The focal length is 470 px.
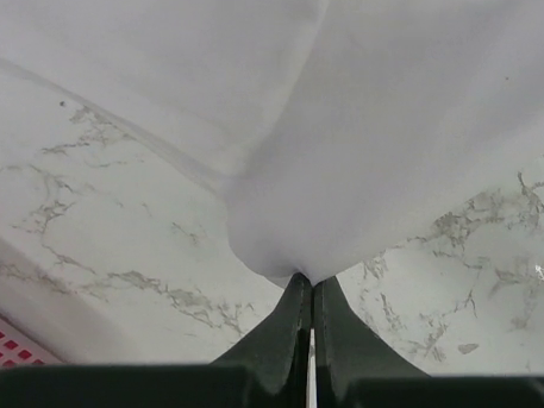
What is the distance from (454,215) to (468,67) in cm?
7.9

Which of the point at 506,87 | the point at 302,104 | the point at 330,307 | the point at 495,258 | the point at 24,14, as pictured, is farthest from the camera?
the point at 24,14

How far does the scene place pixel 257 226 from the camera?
0.223m

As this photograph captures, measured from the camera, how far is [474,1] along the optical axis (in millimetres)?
169

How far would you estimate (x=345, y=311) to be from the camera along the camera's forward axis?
106 mm

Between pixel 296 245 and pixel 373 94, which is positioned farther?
pixel 296 245

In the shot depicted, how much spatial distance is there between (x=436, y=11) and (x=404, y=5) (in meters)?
0.013

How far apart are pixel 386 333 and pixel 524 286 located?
79mm

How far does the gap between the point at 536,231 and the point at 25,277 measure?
0.309m

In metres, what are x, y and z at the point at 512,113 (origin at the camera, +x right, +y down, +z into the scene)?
(0.096, -0.036, 0.179)

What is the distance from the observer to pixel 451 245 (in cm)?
23.2

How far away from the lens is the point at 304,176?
0.686 feet

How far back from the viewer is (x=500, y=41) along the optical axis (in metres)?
0.171

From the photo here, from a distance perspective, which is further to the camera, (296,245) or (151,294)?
(151,294)

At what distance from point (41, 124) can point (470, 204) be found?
238 mm

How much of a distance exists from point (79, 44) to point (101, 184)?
76 millimetres

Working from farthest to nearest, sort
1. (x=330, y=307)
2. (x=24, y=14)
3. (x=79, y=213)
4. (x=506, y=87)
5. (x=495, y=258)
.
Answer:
(x=79, y=213) > (x=24, y=14) > (x=495, y=258) > (x=506, y=87) > (x=330, y=307)

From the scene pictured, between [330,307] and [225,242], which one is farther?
[225,242]

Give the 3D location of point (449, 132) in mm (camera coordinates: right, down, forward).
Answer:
(73, -29, 186)

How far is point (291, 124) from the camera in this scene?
210 mm

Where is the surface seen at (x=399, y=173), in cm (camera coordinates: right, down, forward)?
(5.4, -1.3, 19.5)

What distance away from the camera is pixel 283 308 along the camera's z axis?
109 mm

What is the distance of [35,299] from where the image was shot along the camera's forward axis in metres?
0.322
